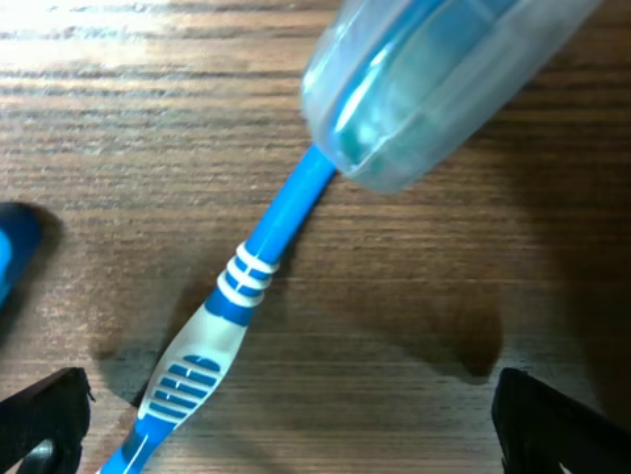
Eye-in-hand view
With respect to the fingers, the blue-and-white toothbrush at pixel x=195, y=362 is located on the left.
